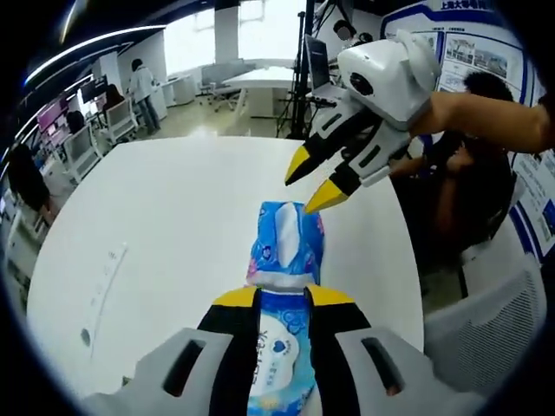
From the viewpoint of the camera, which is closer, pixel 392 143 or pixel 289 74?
pixel 392 143

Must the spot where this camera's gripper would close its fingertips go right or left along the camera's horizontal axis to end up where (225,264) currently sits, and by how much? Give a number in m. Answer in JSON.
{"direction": "left", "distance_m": 0.091}

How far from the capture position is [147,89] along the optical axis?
2.052 metres

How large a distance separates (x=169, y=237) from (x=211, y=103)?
4128 mm

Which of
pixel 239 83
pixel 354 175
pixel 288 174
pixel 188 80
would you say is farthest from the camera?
pixel 188 80

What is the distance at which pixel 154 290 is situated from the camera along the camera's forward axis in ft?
0.731

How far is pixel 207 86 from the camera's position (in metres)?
3.280

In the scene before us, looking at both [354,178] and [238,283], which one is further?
[238,283]

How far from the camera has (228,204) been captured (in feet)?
1.171

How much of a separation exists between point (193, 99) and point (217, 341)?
16.670 feet

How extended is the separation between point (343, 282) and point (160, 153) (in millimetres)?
639

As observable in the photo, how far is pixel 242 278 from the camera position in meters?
0.256

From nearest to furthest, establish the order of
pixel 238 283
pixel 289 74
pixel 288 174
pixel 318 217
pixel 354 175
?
pixel 354 175 < pixel 288 174 < pixel 238 283 < pixel 318 217 < pixel 289 74

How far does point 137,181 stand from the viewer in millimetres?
405

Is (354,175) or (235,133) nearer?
(354,175)

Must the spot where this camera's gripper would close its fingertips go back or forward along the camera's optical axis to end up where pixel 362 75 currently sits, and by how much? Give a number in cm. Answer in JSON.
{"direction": "back", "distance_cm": 2.3}

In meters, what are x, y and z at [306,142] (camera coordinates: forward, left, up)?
(0.196, -0.025, 0.071)

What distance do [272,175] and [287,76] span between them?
1882mm

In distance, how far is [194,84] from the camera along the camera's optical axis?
11.378 ft

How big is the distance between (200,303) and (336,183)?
245 millimetres

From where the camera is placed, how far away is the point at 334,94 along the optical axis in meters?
0.594

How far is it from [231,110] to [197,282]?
350.7cm

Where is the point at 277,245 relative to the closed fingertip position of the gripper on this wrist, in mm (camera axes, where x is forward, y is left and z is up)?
(106, 6, 0)

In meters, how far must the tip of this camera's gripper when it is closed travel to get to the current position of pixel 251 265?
0.115

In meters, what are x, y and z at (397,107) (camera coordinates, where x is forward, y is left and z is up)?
(0.104, -0.086, 0.075)

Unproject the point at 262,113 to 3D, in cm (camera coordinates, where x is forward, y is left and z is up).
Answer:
(269.6, 35.4, 149.9)

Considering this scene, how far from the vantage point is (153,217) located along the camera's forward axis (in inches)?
12.79
